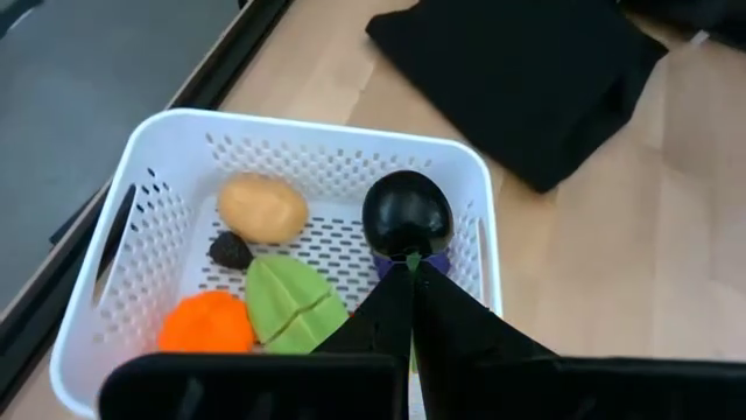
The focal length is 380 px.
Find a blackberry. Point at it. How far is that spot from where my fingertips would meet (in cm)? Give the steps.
Where the fingertips would meet: pixel (411, 279), depth ≈ 11.0 cm
Blackberry: pixel (229, 252), depth ≈ 24.0 cm
Forward = object depth − fingertip depth = 24.0 − 11.0 = 13.0 cm
Right of the fingertips ≈ -10.4 cm
Down from the fingertips ≈ 0.6 cm
Straight-line distance = √(forward² + right² + down²) = √(13.0² + (-10.4)² + 0.6²) = 16.7 cm
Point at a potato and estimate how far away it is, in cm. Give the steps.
Position in the image: (262, 208)
Opposite edges: (218, 200), (305, 219)
Size in the image = √((305 − 218)² + (219 − 200)²) = 89 px
True size ≈ 5.5 cm
Depth = focal length × true size / size in the image = 380 × 5.5 / 89 = 23.5 cm
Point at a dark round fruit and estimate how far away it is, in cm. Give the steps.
Position in the image: (408, 217)
Opposite edges: (363, 221), (448, 208)
Size in the image = √((448 − 363)² + (221 − 208)²) = 86 px
True size ≈ 2.6 cm
Depth = focal length × true size / size in the image = 380 × 2.6 / 86 = 11.5 cm
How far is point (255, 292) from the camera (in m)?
0.214
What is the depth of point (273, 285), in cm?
21.4
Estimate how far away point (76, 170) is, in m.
1.007
